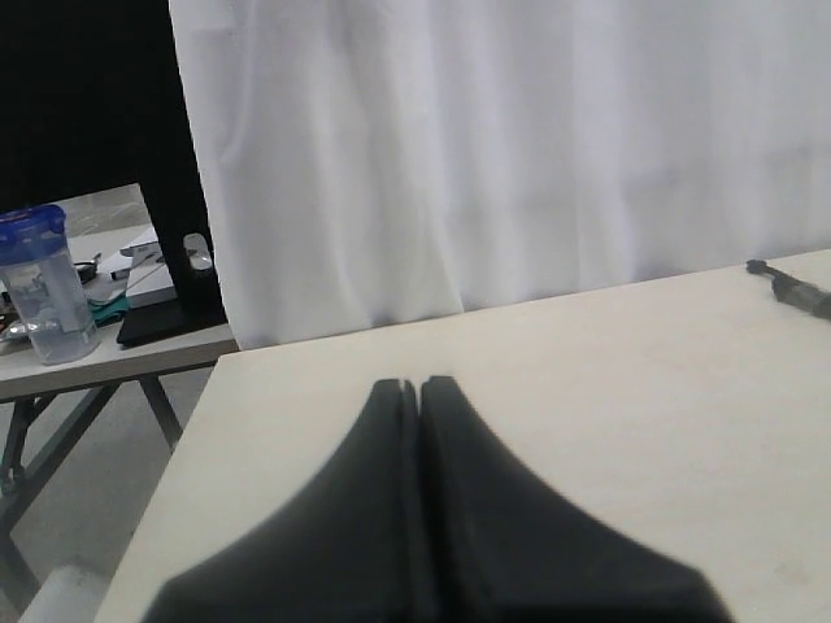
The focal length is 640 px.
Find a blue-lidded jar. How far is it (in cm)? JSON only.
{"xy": [46, 287], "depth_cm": 77.5}
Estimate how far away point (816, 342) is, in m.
0.533
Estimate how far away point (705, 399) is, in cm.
48.4
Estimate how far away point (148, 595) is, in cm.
39.5
